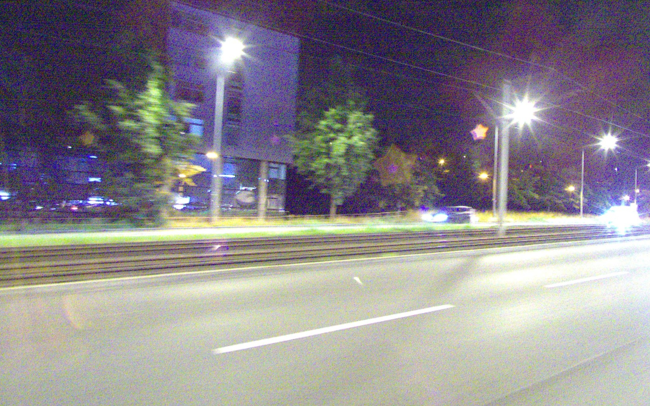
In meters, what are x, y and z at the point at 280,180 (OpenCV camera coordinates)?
(-5.12, -2.48, 41.32)

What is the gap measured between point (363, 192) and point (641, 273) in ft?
121

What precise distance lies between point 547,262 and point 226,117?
113ft

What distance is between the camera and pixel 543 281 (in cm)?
668

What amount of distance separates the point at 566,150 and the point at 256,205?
56.7m

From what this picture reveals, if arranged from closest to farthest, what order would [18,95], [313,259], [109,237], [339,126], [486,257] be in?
[313,259], [486,257], [109,237], [339,126], [18,95]

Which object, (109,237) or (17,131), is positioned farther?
(17,131)

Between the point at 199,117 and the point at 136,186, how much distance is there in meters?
15.5

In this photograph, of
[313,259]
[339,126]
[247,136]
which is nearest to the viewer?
[313,259]

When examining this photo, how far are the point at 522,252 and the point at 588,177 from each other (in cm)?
7886

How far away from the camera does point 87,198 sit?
45.0 meters

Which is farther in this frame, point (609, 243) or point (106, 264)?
point (609, 243)

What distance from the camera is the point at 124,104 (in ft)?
76.6

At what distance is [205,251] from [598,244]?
13048mm

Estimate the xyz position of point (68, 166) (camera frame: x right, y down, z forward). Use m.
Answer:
(-35.20, -4.86, 49.02)

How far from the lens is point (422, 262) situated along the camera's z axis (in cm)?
847

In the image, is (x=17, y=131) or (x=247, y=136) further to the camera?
(x=17, y=131)

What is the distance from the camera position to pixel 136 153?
21.8 m

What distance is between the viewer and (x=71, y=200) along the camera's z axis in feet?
145

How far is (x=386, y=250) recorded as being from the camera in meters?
9.53

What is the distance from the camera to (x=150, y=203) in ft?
78.8

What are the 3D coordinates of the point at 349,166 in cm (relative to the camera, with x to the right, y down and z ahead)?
(226, -323, 3290)

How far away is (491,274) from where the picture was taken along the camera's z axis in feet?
23.7
